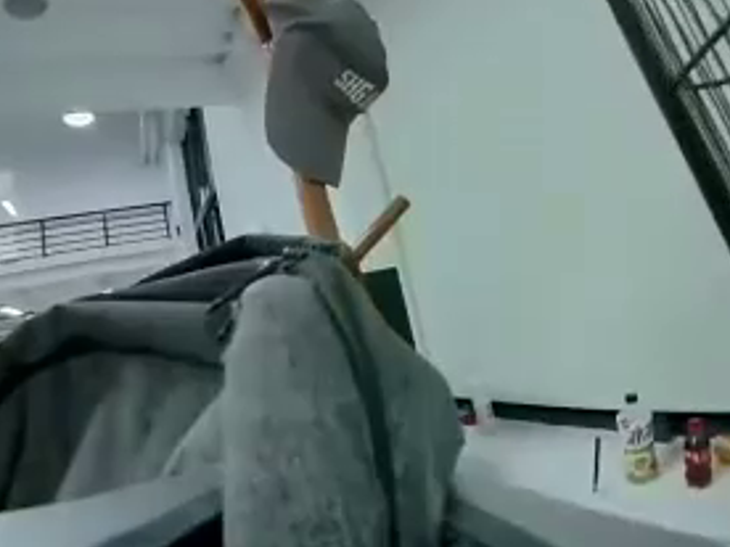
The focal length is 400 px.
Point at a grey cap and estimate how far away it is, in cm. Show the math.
Pixel: (326, 48)
Edge pixels: (271, 77), (388, 80)
Span in pixels = √((388 - 271)² + (80 - 77)²) = 117 px
Real span ≈ 11.8 cm
Depth = focal length × real span / span in pixels = 400 × 11.8 / 117 = 40.3 cm
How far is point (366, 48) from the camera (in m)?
0.37
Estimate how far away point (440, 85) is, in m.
1.36
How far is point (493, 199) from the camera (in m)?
1.26
